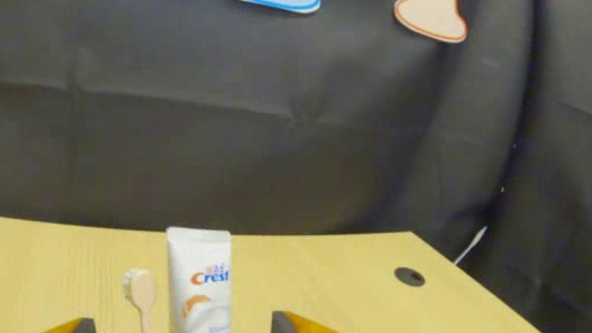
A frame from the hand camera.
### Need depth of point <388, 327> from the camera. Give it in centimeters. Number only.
43.8

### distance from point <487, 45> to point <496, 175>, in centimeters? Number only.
45.1

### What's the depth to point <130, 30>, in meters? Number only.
0.510

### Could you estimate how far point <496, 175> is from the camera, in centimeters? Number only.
106.4

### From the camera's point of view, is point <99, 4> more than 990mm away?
no

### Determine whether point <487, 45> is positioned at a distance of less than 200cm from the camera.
yes

